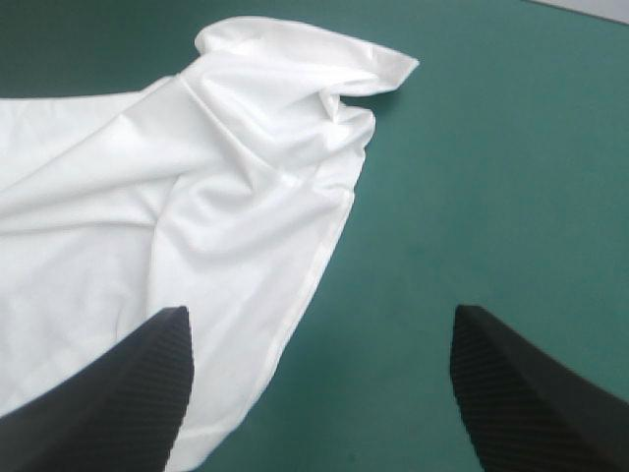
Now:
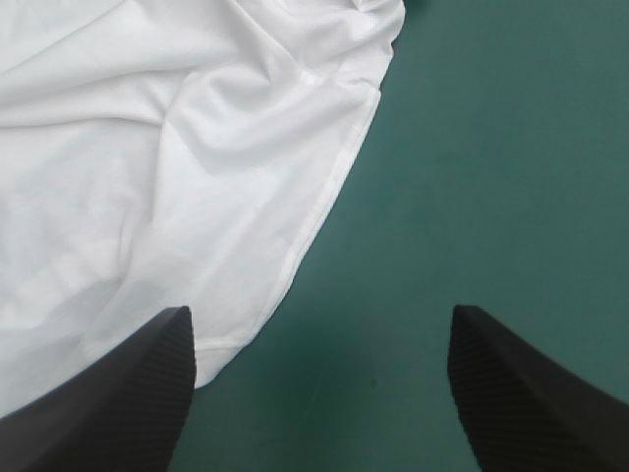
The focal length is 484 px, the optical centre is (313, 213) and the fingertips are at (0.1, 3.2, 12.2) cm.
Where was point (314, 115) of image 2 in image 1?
[293, 217]
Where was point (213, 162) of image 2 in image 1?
[202, 262]
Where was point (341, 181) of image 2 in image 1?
[319, 275]
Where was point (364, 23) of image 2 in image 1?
[338, 134]
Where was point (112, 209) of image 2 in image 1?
[108, 305]
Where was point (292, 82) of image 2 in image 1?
[273, 185]
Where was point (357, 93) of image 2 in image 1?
[332, 198]
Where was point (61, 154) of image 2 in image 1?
[59, 256]
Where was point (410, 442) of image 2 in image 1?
out of view
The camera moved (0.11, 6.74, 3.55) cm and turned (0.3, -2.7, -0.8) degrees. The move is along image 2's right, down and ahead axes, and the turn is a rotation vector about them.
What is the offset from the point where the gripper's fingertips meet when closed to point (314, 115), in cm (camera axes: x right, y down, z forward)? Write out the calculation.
In image 1: (293, 217)
Lens distortion: small
With the camera's turn undone = (293, 217) rotated by (-0.3, 2.7, 0.8) degrees = (316, 219)
Shift in y = 219 − 115 = 104 px
Pixels from centre = 219 − 213 = 6 px
Depth = (focal length × move down − pixels from centre × move ahead) ÷ shift = (484 × 6.74 − 6 × 3.55) ÷ 104 = (3262.16 − 21.3) ÷ 104 = 3240.86 ÷ 104 = 31.2 cm
Right of the camera = (x − centre x) × depth ÷ focal length = (314 − 313) × 31.2 ÷ 484 = 0.1 cm
Down from the camera = (y − centre y) × depth ÷ focal length = (115 − 213) × 31.2 ÷ 484 = -6.3 cm
Offset = (right, down, depth) − fingertips = (0.1, -6.3, 31.2) − (0.1, 3.2, 12.2) = (0.0, -9.5, 19.0) cm
Would closing now pinch that exact spot? no
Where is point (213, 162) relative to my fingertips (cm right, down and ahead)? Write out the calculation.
In image 1: (202, 262)
Lens distortion: small
With the camera's turn undone = (202, 262) rotated by (-0.3, 2.7, 0.8) degrees = (225, 263)
Shift in y = 263 − 162 = 101 px
Pixels from centre = 263 − 213 = 50 px
Depth = (focal length × move down − pixels from centre × move ahead) ÷ shift = (484 × 6.74 − 50 × 3.55) ÷ 101 = (3262.16 − 177.5) ÷ 101 = 3084.66 ÷ 101 = 30.5 cm
Right of the camera = (x − centre x) × depth ÷ focal length = (213 − 313) × 30.5 ÷ 484 = -6.3 cm
Down from the camera = (y − centre y) × depth ÷ focal length = (162 − 213) × 30.5 ÷ 484 = -3.2 cm
Offset = (right, down, depth) − fingertips = (-6.3, -3.2, 30.5) − (0.1, 3.2, 12.2) = (-6.4, -6.4, 18.3) cm
Would closing now pinch that exact spot? no
